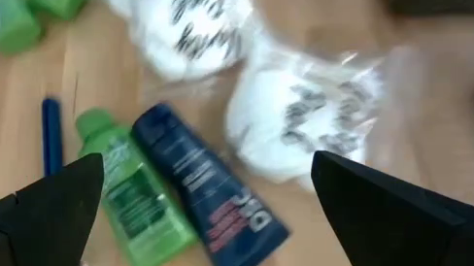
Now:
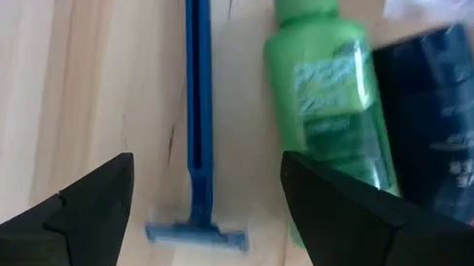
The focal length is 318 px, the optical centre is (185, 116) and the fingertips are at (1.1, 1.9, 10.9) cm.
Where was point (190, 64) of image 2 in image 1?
[44, 155]
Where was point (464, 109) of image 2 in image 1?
[179, 143]
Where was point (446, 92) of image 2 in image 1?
[167, 137]
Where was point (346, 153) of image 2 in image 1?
[138, 199]
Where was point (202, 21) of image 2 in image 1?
[50, 129]
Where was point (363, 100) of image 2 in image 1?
[135, 166]
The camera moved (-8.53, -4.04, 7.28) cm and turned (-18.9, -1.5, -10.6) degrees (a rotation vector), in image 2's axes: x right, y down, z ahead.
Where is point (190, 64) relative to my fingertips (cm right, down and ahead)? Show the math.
Same point in image 1: (44, 155)
Lens distortion: small
With the camera's turn undone = (44, 155) rotated by (18.9, 1.5, 10.6) degrees = (55, 23)
Disparity in x = 55 − 190 = -135 px
Pixels from centre = 55 − 185 = -130 px
Depth = (focal length × move right − pixels from centre × move ahead) ÷ disparity = (318 × (-8.53) − (-130) × 7.28) ÷ (-135) = (-2712.54 − (-946.4)) ÷ (-135) = -1766.14 ÷ (-135) = 13.1 cm
Right of the camera = (x − centre x) × depth ÷ focal length = (190 − 185) × 13.1 ÷ 318 = 0.2 cm
Down from the camera = (y − centre y) × depth ÷ focal length = (64 − 116) × 13.1 ÷ 318 = -2.1 cm
Offset = (right, down, depth) − fingertips = (0.2, -2.1, 13.1) − (1.1, 1.9, 10.9) = (-0.9, -4.0, 2.2) cm
Between the fingers? no
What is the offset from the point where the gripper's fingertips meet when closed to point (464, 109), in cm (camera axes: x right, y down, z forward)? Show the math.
Same point in image 1: (179, 143)
Lens distortion: small
With the camera's turn undone = (179, 143) rotated by (18.9, 1.5, 10.6) degrees = (192, 36)
Disparity in x = 192 − 464 = -272 px
Pixels from centre = 192 − 185 = 7 px
Depth = (focal length × move right − pixels from centre × move ahead) ÷ disparity = (318 × (-8.53) − 7 × 7.28) ÷ (-272) = (-2712.54 − 50.96) ÷ (-272) = -2763.5 ÷ (-272) = 10.2 cm
Right of the camera = (x − centre x) × depth ÷ focal length = (464 − 185) × 10.2 ÷ 318 = 8.9 cm
Down from the camera = (y − centre y) × depth ÷ focal length = (109 − 116) × 10.2 ÷ 318 = -0.2 cm
Offset = (right, down, depth) − fingertips = (8.9, -0.2, 10.2) − (1.1, 1.9, 10.9) = (7.8, -2.1, -0.7) cm
Between the fingers? no
